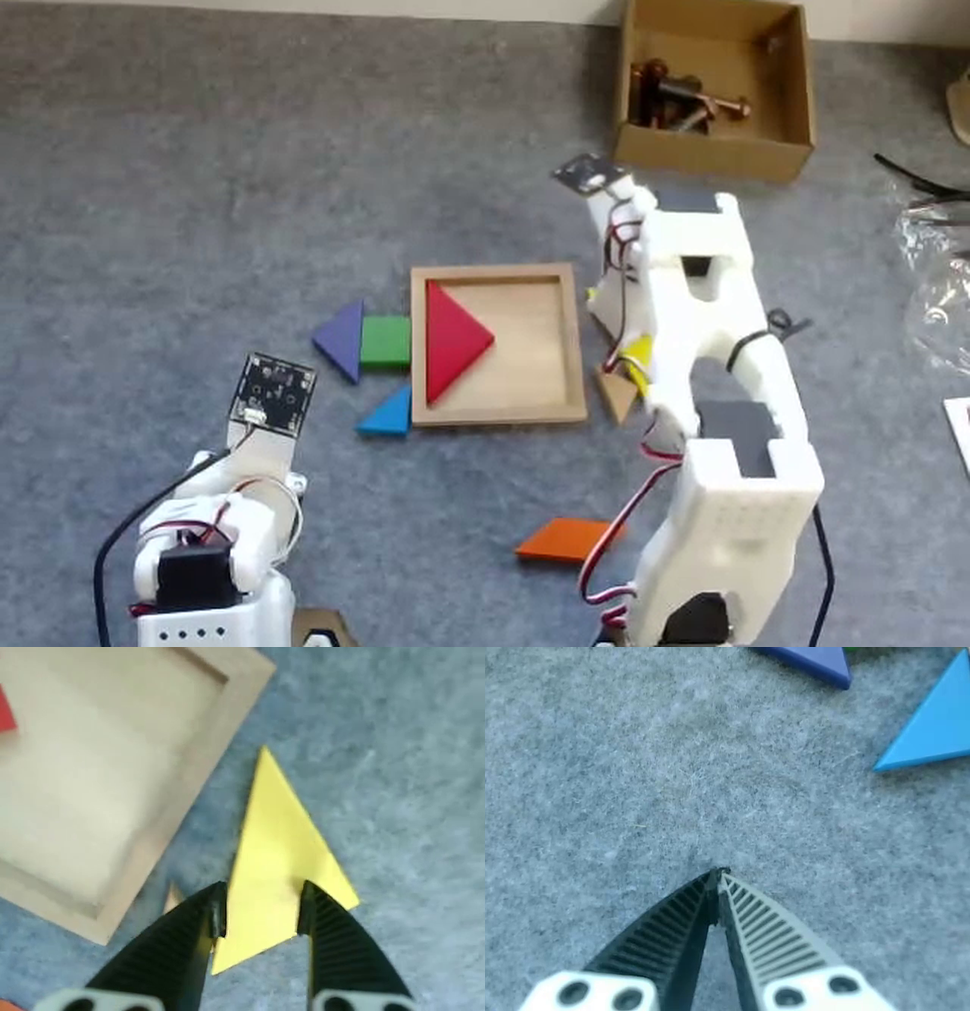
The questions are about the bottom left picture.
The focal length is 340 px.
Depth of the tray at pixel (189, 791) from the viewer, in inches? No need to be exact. 4 inches
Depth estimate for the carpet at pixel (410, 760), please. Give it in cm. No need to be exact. 12 centimeters
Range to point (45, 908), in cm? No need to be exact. 13 centimeters
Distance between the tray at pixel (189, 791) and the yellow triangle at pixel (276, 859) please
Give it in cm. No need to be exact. 4 centimeters
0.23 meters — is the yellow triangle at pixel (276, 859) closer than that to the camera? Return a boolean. True
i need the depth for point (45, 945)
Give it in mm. 151 millimeters
